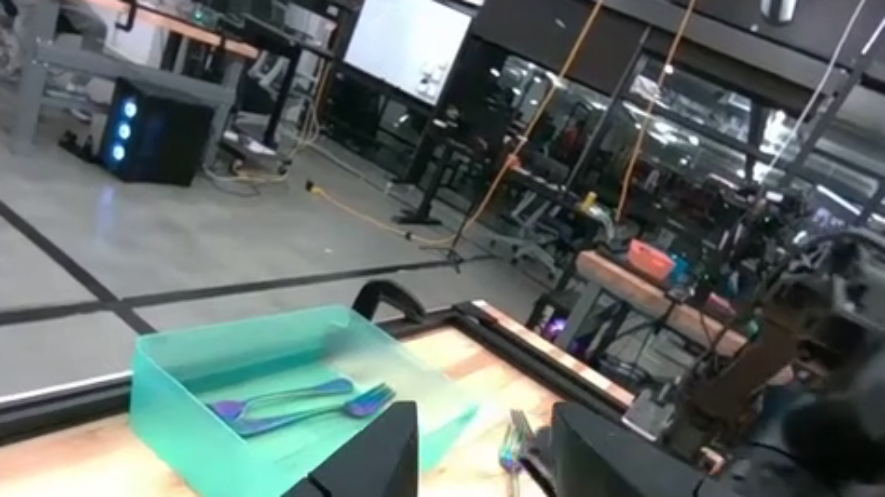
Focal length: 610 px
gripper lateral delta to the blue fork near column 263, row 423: left: 14.7 centimeters
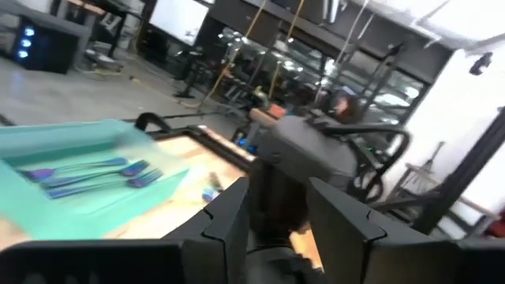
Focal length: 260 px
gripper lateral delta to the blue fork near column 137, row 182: left: 22.4 centimeters
